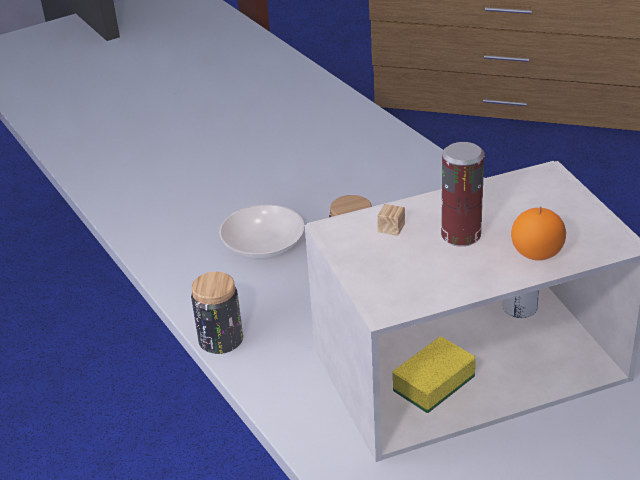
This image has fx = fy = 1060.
<question>Please give distance of the cube @ x=391, y=219 from the bowl @ x=261, y=230. Answer in m. Format: JSON</question>
<answer>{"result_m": 0.47}</answer>
<question>Work out how far the cube @ x=391, y=219 is from the camera's viewpoint. Answer in m. Format: JSON</question>
<answer>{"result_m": 1.42}</answer>
<question>Next: depth of the bowl @ x=261, y=230 minus depth of the jar @ x=216, y=312. Answer in m. Format: JSON</question>
<answer>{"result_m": 0.30}</answer>
<question>depth from camera for the can @ x=462, y=193
Answer in m. Format: JSON</question>
<answer>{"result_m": 1.35}</answer>
<question>distance from camera to the surface at x=378, y=427? Answer in m. Format: JSON</question>
<answer>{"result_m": 1.37}</answer>
<question>Need the farther of the surface at x=637, y=92 and the surface at x=585, y=190 from the camera. Format: JSON</question>
<answer>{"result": "surface at x=637, y=92"}</answer>
